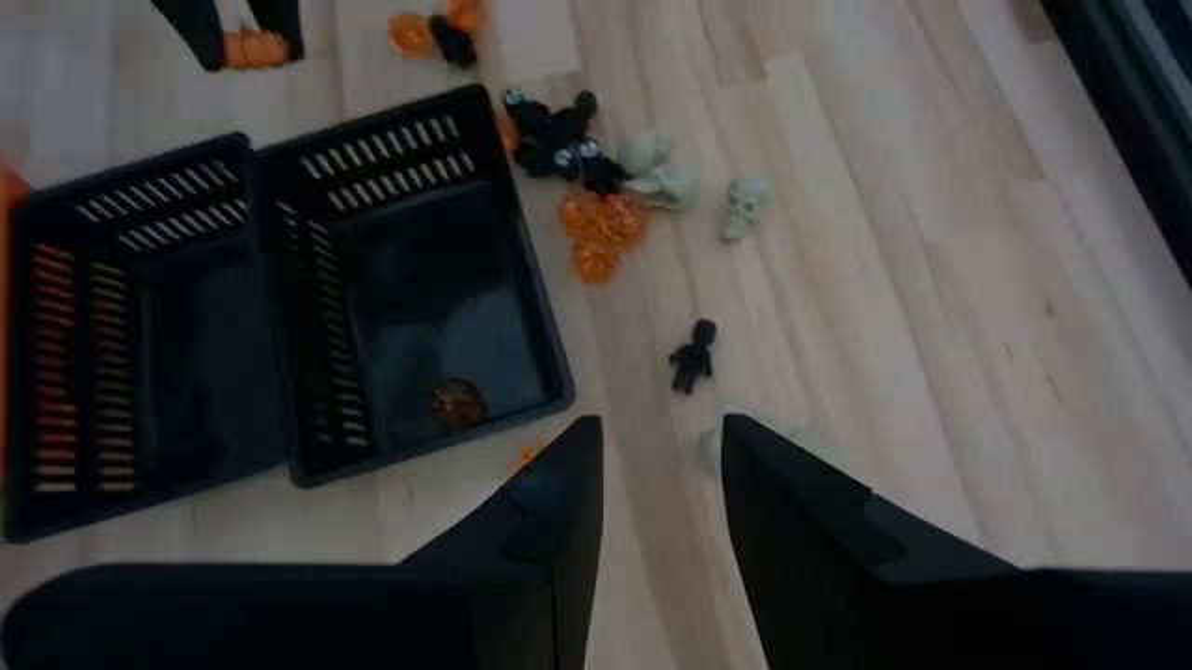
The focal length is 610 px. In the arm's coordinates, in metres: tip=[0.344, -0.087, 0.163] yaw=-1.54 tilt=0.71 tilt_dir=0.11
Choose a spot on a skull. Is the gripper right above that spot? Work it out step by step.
Skull: pixel (747, 188)
Spot straight below the gripper: (648, 511)
Gap right in the image ≈ 0.051 m
Gap up in the image ≈ 0.150 m
Image right, in the arm's axes = (cos(yaw), sin(yaw)) = (cos(-1.54), sin(-1.54)) = (0.031, -1.000)
Image up, in the arm's axes = (-sin(yaw), cos(yaw)) = (1.000, 0.031)
Move = gap right × image right + gap up × image up = 0.051 × (0.031, -1.000) + 0.150 × (1.000, 0.031) = (0.152, -0.046) m
Goal = tip + move = (0.344, -0.087) + (0.152, -0.046) = (0.496, -0.133) m
Distance to move = √(0.152² + (-0.046)²) = 0.159 m
Lined up (within 0.02 m)? 0.159 ≥ 0.02, so no
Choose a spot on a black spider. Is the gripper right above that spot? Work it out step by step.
Black spider: pixel (690, 360)
Spot straight below the gripper: (648, 511)
Gap right in the image ≈ 0.020 m
Gap up in the image ≈ 0.066 m
Image right, in the arm's axes = (cos(yaw), sin(yaw)) = (cos(-1.54), sin(-1.54)) = (0.031, -1.000)
Image up, in the arm's axes = (-sin(yaw), cos(yaw)) = (1.000, 0.031)
Move = gap right × image right + gap up × image up = 0.020 × (0.031, -1.000) + 0.066 × (1.000, 0.031) = (0.067, -0.018) m
Goal = tip + move = (0.344, -0.087) + (0.067, -0.018) = (0.411, -0.105) m
Distance to move = √(0.067² + (-0.018)²) = 0.069 m
Lined up (within 0.02 m)? 0.069 ≥ 0.02, so no
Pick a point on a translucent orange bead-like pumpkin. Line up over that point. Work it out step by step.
Translucent orange bead-like pumpkin: pixel (412, 38)
Spot straight below the gripper: (648, 511)
Gap right in the image ≈ -0.128 m
Gap up in the image ≈ 0.257 m
Image right, in the arm's axes = (cos(yaw), sin(yaw)) = (cos(-1.54), sin(-1.54)) = (0.031, -1.000)
Image up, in the arm's axes = (-sin(yaw), cos(yaw)) = (1.000, 0.031)
Move = gap right × image right + gap up × image up = -0.128 × (0.031, -1.000) + 0.257 × (1.000, 0.031) = (0.253, 0.136) m
Goal = tip + move = (0.344, -0.087) + (0.253, 0.136) = (0.597, 0.049) m
Distance to move = √(0.253² + 0.136²) = 0.287 m
Lined up already (within 0.02 m)? 0.287 ≥ 0.02, so no
